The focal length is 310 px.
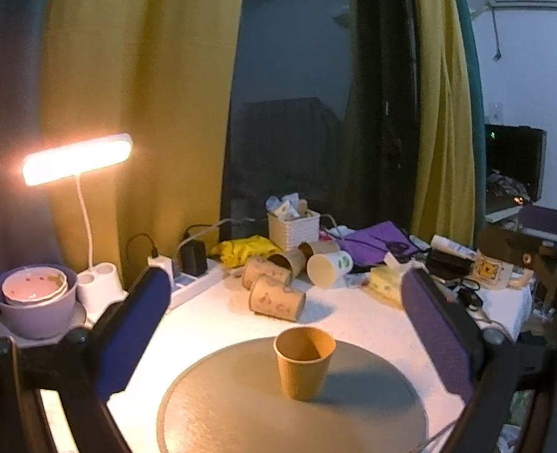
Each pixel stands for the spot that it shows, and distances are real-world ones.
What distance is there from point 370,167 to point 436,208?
1.137 ft

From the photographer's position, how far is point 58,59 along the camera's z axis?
1.077 ft

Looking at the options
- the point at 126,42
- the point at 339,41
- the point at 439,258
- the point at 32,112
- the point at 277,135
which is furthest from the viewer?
the point at 339,41

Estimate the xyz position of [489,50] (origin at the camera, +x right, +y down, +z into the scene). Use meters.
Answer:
(1.546, -1.221, 1.568)

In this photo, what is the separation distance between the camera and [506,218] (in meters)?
1.191

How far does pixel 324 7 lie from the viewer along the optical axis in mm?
990

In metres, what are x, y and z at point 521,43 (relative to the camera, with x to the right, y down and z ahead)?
(1.743, -1.223, 1.366)

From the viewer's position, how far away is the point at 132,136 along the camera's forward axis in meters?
0.511

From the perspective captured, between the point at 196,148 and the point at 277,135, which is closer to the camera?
the point at 196,148

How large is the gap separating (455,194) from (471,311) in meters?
0.820

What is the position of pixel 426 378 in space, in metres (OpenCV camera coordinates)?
(0.203, 0.219, 0.358)

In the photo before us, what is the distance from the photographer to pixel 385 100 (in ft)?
3.806

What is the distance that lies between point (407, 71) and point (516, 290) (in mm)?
1030

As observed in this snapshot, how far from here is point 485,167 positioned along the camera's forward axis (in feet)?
3.615

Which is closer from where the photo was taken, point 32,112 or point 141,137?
point 32,112

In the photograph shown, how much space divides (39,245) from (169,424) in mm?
377

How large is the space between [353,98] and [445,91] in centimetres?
42.3

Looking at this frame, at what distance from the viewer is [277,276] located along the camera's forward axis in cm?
58.2

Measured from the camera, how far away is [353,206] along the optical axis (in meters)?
1.388

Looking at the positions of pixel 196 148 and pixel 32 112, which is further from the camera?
pixel 196 148

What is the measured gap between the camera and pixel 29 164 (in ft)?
0.866

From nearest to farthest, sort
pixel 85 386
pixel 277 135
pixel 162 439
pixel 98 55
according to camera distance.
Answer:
pixel 85 386 < pixel 162 439 < pixel 98 55 < pixel 277 135

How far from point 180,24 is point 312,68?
2.217ft
